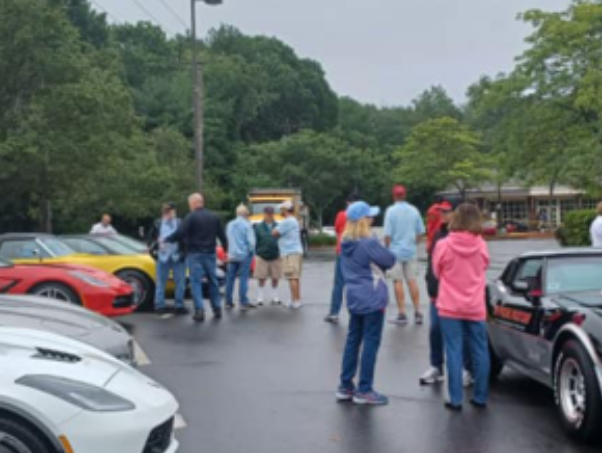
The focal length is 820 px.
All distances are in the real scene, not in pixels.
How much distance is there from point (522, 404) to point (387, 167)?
5609 centimetres

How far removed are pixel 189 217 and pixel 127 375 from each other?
7.68 metres

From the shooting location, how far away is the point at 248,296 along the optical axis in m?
14.7

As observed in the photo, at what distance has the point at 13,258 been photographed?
1324cm

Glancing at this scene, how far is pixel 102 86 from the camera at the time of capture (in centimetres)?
2251

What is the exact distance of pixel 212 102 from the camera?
210 ft

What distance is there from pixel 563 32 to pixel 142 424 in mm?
31871

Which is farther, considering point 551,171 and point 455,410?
point 551,171

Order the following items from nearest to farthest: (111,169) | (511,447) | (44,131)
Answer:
(511,447) → (44,131) → (111,169)

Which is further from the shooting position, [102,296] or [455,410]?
[102,296]

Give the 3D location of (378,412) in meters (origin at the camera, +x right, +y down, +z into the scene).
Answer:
(0.63, 1.50, 6.54)

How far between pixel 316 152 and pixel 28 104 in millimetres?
32486

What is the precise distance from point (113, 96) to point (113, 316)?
11.9m

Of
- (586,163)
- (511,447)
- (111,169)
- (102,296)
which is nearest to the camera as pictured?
(511,447)

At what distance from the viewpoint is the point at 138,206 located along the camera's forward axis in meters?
35.6

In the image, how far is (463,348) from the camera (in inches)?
272

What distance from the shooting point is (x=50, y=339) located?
499 cm

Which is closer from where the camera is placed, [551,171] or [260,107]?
[551,171]

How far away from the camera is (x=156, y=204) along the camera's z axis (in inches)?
1446

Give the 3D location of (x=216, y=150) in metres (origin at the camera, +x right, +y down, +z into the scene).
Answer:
(-5.77, -5.24, 57.07)

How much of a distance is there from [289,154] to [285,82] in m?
24.0

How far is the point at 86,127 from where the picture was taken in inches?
864

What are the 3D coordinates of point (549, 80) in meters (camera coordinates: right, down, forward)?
(10.99, -6.47, 35.63)
